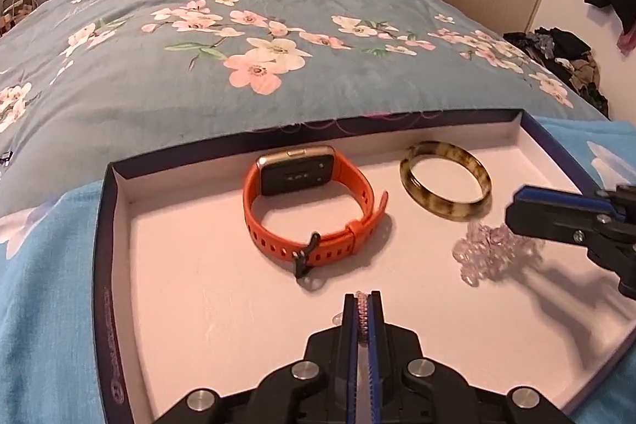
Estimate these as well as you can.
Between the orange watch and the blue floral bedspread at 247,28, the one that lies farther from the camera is the blue floral bedspread.
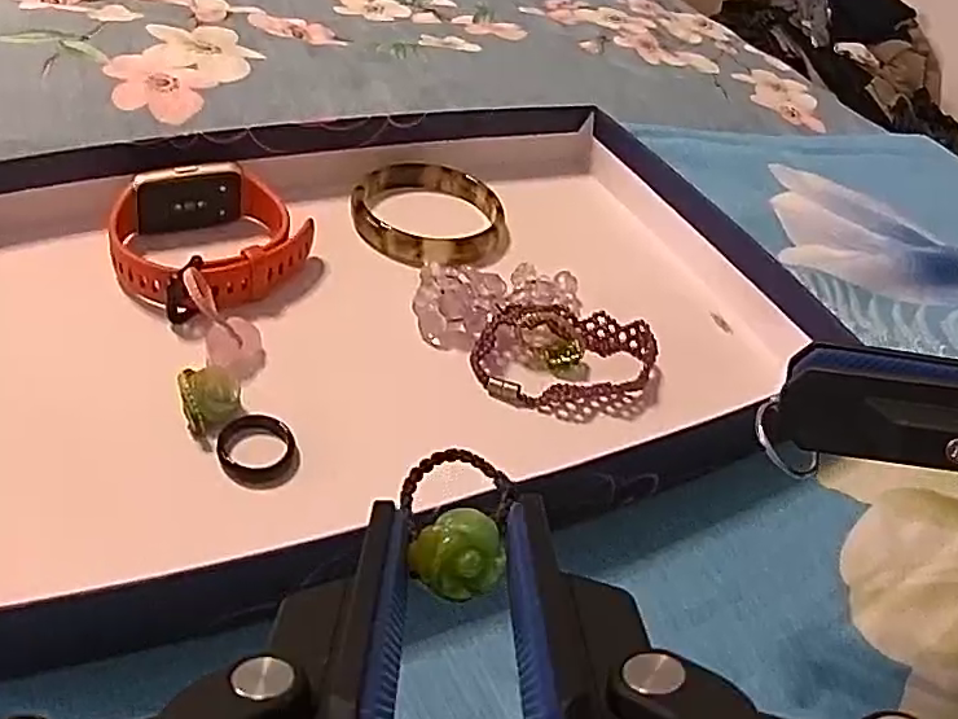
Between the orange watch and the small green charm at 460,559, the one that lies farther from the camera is the orange watch.
